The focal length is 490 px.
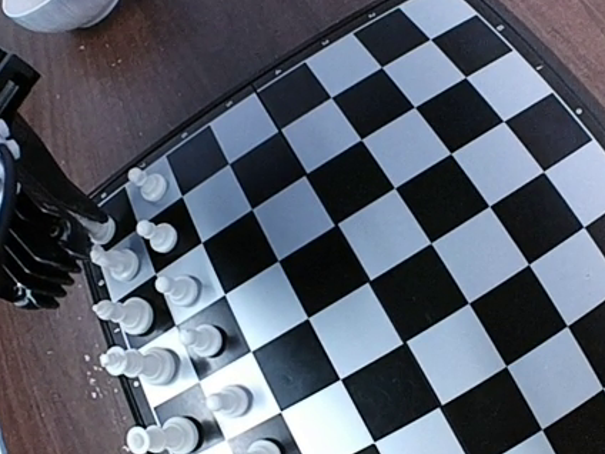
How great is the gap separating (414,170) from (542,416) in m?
0.124

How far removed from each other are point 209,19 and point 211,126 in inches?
4.27

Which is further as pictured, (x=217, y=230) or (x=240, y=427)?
(x=217, y=230)

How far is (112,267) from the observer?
25.1 cm

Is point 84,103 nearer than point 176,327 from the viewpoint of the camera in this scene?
No

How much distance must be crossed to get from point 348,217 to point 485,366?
0.300ft

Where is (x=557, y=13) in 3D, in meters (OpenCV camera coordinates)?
(0.150, -0.129, 0.242)

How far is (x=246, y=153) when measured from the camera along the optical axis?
0.256 m

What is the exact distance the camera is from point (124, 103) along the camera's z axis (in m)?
0.324

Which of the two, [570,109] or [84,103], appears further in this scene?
[84,103]

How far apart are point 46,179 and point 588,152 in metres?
0.251

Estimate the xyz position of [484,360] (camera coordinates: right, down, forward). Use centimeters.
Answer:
(7.6, 5.5, 18.7)

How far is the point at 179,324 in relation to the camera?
0.779ft

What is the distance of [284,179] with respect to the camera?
0.243 meters

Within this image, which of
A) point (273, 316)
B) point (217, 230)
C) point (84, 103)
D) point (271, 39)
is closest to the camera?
point (273, 316)

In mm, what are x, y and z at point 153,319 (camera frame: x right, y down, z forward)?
(-78, 48, 243)

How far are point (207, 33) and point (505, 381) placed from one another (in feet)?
0.937

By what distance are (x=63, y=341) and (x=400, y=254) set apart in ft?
0.713

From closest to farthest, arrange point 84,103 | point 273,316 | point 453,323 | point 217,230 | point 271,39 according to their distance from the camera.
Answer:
point 453,323 < point 273,316 < point 217,230 < point 271,39 < point 84,103

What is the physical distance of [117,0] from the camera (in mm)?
371

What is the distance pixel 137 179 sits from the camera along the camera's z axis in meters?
0.252

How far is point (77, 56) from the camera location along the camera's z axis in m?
0.366

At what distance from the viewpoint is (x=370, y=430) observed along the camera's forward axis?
0.634 ft
